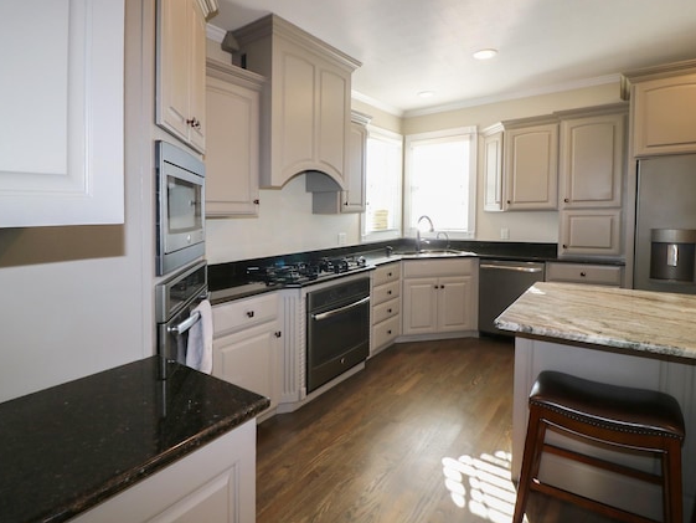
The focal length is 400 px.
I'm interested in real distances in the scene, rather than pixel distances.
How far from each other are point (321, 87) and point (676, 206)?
110 inches

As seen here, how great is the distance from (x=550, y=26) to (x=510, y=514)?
2.97m

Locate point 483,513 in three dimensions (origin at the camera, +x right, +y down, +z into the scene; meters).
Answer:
(0.61, 1.12, 1.77)

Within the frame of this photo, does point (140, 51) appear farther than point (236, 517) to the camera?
Yes

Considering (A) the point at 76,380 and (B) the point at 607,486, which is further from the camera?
(B) the point at 607,486

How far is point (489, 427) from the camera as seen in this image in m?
2.49

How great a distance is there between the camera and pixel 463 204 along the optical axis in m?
4.72

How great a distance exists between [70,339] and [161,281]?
0.31 meters

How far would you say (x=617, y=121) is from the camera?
3409mm

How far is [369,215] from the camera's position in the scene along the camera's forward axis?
14.9ft

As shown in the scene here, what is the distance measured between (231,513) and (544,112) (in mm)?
4396

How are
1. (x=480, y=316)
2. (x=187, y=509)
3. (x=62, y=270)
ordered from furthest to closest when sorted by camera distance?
(x=480, y=316) > (x=62, y=270) > (x=187, y=509)

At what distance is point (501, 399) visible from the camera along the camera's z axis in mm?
2868

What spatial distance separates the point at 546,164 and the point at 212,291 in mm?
3279

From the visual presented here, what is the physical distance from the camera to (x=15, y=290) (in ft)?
3.21

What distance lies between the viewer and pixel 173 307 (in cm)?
139

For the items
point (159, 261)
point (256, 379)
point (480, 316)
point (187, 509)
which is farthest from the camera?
point (480, 316)

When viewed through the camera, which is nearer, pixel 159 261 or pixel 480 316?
pixel 159 261

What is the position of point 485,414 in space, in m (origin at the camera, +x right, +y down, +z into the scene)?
(0.93, 1.03, 2.66)

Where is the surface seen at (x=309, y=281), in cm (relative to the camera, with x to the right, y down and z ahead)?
(-26, 14, 275)

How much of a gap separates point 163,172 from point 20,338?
0.60m

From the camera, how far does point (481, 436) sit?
2.39m

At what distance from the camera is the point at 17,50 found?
68cm
